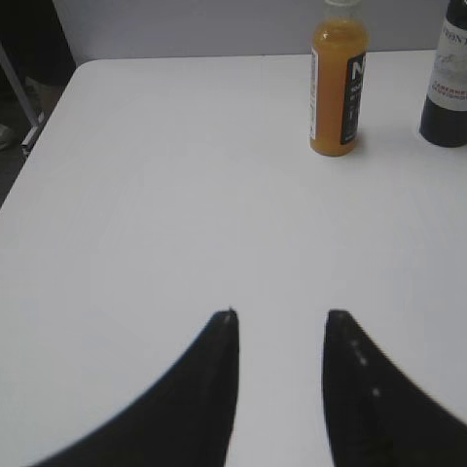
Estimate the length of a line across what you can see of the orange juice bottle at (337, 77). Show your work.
Real size ≈ 4.9 cm
Opposite edges: (311, 76), (362, 79)
Size in the image = √((362 − 311)² + (79 − 76)²) = 51 px
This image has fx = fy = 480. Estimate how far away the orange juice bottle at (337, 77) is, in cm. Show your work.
Distance from the camera = focal length × real size / size in the image = 480 × 4.9 / 51 = 46.1 cm
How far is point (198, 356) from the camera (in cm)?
9.2
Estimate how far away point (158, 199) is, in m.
0.459
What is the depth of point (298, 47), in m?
0.646
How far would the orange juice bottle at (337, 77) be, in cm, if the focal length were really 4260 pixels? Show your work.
Distance from the camera = focal length × real size / size in the image = 4260 × 4.9 / 51 = 409.3 cm
